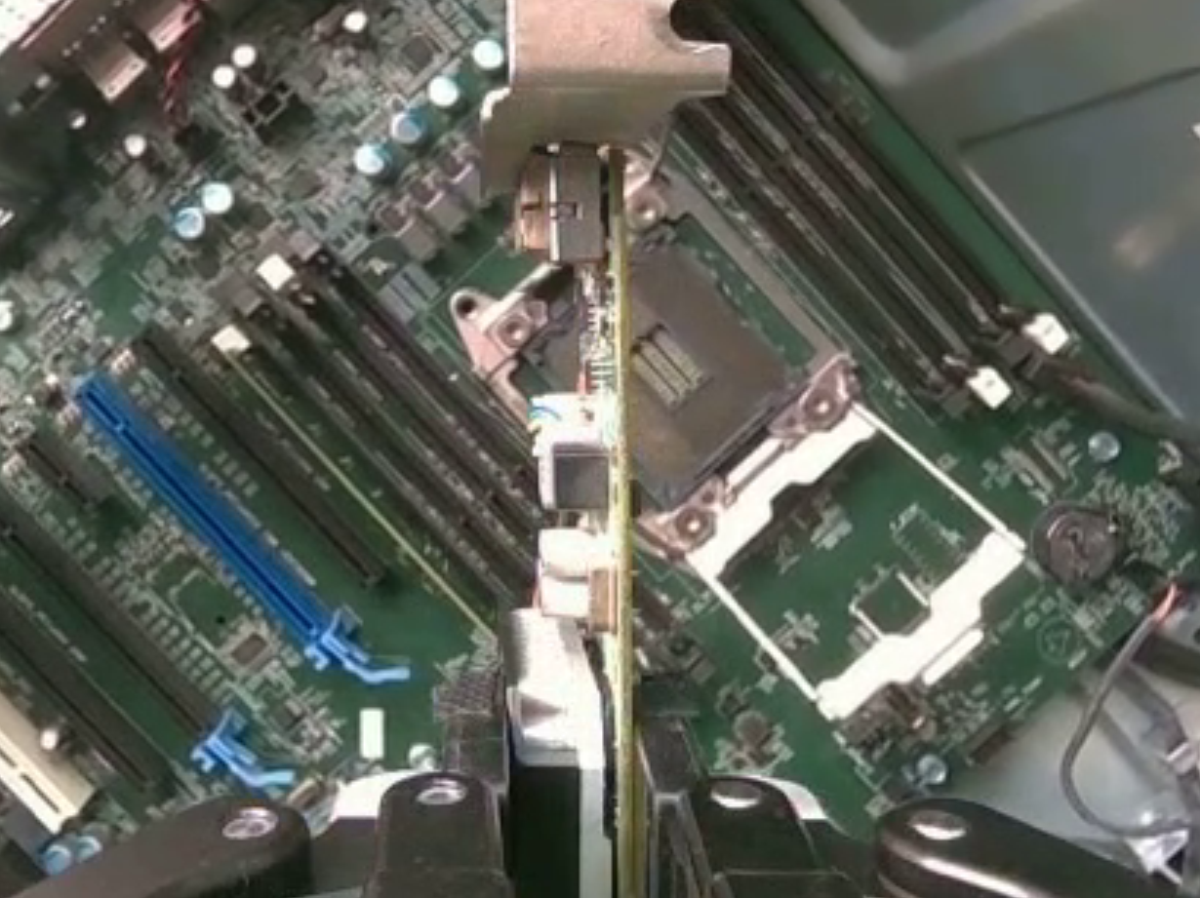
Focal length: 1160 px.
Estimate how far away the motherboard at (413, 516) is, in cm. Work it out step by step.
Physical span ≈ 30.1 cm
Edges: (44, 858), (868, 98)
Span in the image = √((868 - 44)² + (858 - 98)²) = 1121 px
Depth = focal length × physical span / span in the image = 1160 × 30.1 / 1121 = 31.1 cm
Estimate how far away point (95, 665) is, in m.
0.311
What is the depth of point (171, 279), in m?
0.307
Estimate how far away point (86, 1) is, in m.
0.274
